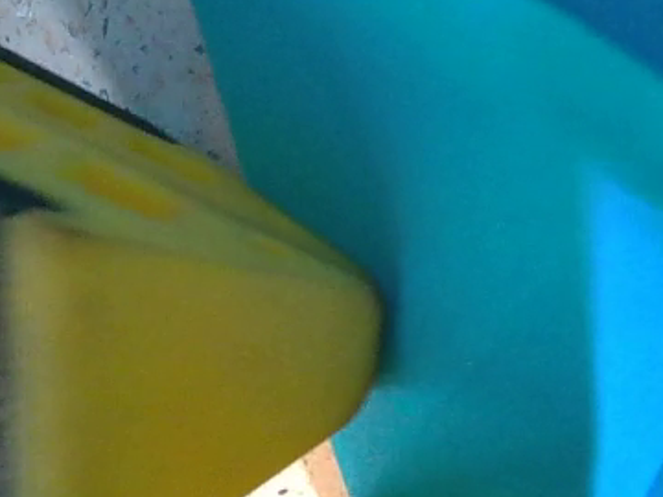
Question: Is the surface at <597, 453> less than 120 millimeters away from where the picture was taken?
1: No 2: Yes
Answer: 2

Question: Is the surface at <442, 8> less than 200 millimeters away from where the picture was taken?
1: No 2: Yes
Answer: 2

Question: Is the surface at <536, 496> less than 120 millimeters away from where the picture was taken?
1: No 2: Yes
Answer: 2

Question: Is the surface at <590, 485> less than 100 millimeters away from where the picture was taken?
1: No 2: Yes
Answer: 2

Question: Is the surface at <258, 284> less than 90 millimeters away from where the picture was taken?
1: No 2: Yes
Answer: 2

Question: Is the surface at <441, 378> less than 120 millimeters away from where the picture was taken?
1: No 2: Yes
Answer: 2

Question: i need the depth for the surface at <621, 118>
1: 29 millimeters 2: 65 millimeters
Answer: 2

